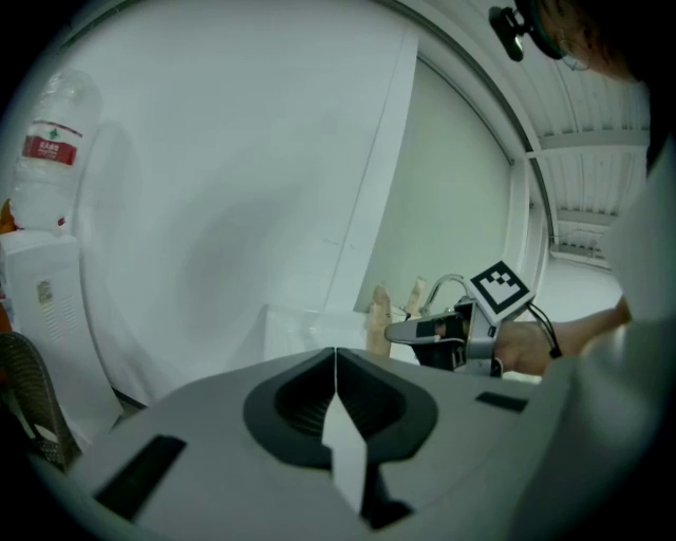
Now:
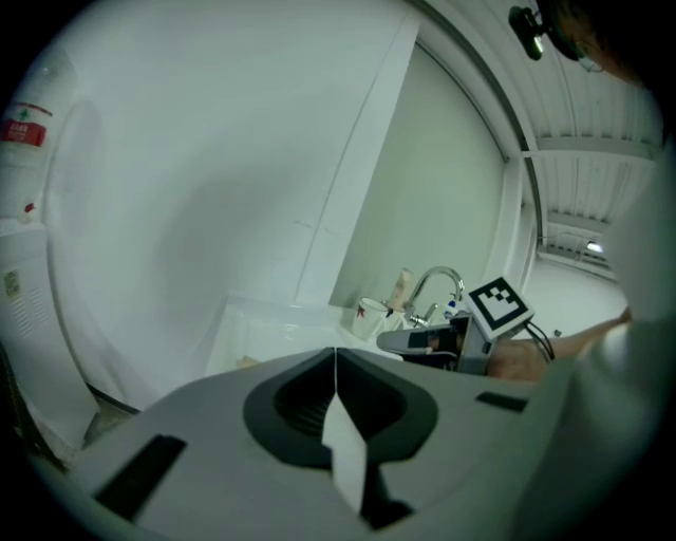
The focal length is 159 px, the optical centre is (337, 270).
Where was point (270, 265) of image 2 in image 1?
[304, 278]
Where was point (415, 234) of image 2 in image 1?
[427, 243]
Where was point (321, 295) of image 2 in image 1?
[347, 303]
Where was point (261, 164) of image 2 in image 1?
[293, 191]
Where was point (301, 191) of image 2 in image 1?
[329, 214]
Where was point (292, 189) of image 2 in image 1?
[320, 213]
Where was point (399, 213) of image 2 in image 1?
[412, 225]
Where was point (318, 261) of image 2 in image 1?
[344, 273]
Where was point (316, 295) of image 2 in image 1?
[342, 303]
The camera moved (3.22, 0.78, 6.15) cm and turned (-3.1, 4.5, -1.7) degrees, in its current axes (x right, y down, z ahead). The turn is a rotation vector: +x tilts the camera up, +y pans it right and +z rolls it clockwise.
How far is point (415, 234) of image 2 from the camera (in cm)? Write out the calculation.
Same point in image 1: (427, 243)
Lens distortion: too large to triangulate
Depth by eye ≈ 70.4 cm
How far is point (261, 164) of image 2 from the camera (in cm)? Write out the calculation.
Same point in image 1: (293, 191)
Lens distortion: too large to triangulate
Depth by eye ≈ 28.9 cm
